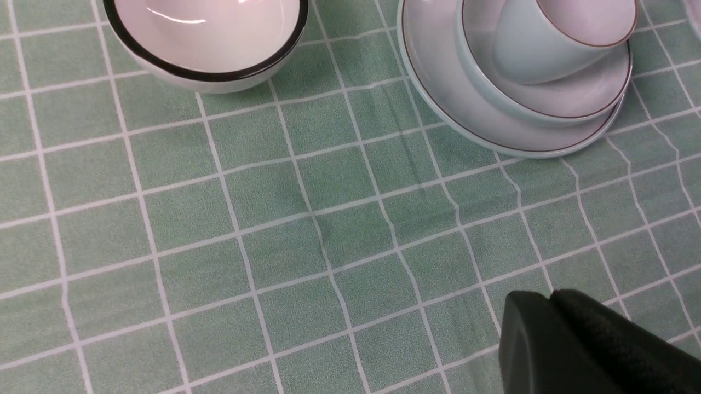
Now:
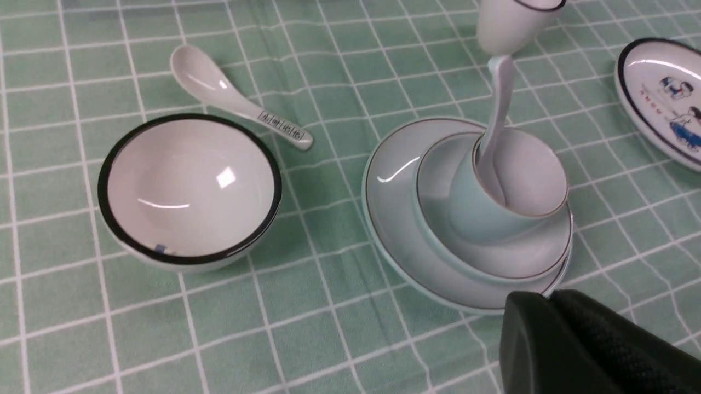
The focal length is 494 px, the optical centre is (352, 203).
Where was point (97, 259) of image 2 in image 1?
[109, 78]
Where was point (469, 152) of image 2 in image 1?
out of view
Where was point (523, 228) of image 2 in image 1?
[580, 59]
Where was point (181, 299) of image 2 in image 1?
[201, 124]
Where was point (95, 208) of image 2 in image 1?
[103, 22]
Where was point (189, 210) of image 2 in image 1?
[204, 26]
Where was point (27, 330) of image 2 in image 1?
[43, 145]
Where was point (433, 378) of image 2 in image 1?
[462, 217]
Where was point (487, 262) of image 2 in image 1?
[533, 102]
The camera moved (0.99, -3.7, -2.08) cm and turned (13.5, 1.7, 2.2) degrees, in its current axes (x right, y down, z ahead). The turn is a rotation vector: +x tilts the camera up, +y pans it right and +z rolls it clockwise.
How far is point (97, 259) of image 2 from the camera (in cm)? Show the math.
Match in image 1: (109, 78)
Lens distortion: small
Corrected for the turn = (109, 78) rotated by (-13.5, -1.7, -2.2) degrees = (95, 205)
Parallax in y = 205 - 259 = -54 px
Pixels from centre = 205 - 203 = 2 px
Depth = (focal length × move down - pixels from centre × move ahead) / parallax = (494 × (-3.7) - 2 × (-2.08)) / (-54) = (-1827.8 - (-4.16)) / (-54) = -1823.64 / (-54) = 33.8 cm
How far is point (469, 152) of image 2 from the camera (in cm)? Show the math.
Match in image 1: out of view, so can't triangulate
Depth ≈ 34.3 cm
